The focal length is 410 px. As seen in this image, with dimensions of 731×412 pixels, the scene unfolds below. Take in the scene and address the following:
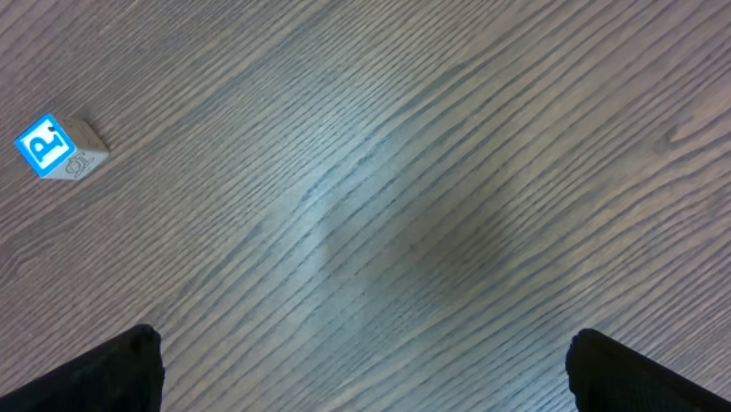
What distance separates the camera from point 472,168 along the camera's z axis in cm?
26.2

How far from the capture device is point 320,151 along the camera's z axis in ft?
0.885

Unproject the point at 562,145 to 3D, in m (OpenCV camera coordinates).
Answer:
(0.126, -0.039, 0.257)

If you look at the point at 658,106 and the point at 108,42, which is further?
the point at 108,42

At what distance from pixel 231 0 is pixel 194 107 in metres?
0.076

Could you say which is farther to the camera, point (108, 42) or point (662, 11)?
point (108, 42)

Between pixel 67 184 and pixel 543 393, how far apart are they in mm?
352

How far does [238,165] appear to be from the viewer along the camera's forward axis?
0.274 meters

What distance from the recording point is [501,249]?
26.3 cm

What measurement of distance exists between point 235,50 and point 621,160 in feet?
0.859

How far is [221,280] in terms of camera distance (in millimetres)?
279

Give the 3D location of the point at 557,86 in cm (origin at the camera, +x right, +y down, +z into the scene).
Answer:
(12.3, -7.7, 25.6)

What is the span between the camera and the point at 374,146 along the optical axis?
0.875ft

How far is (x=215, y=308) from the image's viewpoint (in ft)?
0.918

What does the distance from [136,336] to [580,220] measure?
255 millimetres

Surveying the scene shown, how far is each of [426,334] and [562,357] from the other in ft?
0.293

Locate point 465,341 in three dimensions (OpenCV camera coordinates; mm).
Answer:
(66, 89, 267)

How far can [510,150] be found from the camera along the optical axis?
0.853ft

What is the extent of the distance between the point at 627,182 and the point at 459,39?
0.142 meters

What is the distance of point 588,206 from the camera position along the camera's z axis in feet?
0.845
